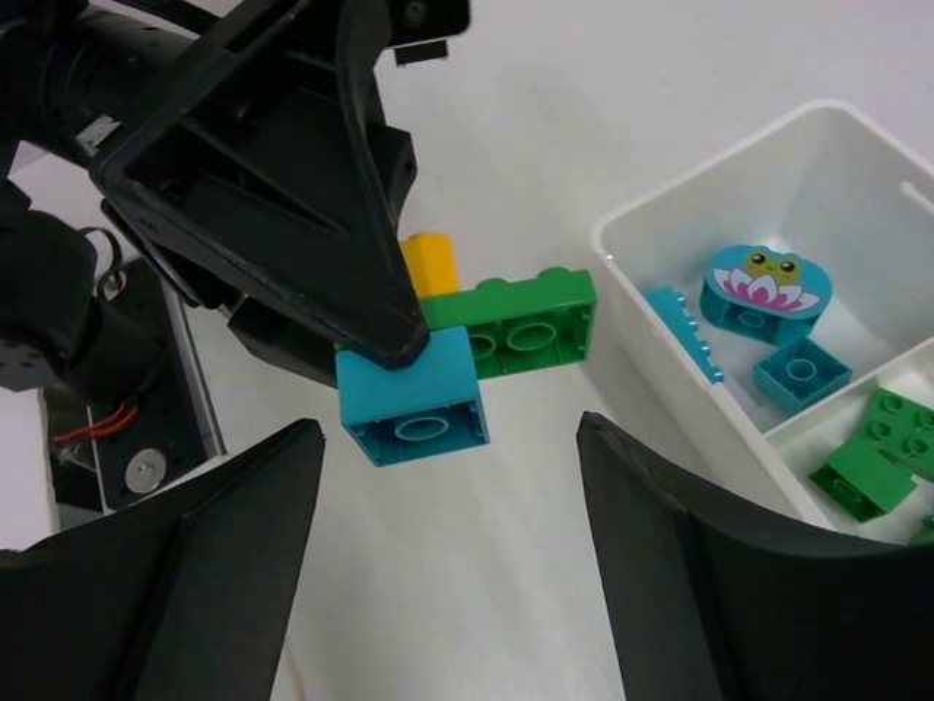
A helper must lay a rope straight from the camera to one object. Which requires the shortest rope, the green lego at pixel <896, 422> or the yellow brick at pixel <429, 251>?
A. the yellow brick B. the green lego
A

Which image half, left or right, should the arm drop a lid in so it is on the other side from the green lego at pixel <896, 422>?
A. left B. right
A

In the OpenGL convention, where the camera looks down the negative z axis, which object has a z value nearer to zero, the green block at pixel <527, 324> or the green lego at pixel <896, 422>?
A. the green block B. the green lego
A

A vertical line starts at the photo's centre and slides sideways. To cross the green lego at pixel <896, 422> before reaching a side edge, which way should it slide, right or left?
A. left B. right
B

